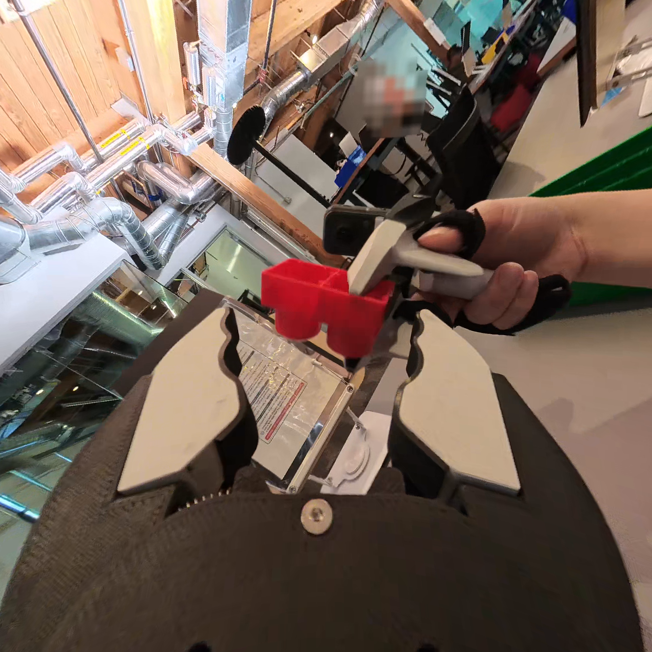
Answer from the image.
### Out of the surface at [339, 55] and the surface at [122, 239], which one is the farther away?
The surface at [339, 55].

### distance the surface at [25, 198] and the surface at [122, 239]
In cm, please.
Roughly 73 cm.

### Q: distance between the surface at [235, 54] and the surface at [244, 649] in cm?
Roughly 342 cm.

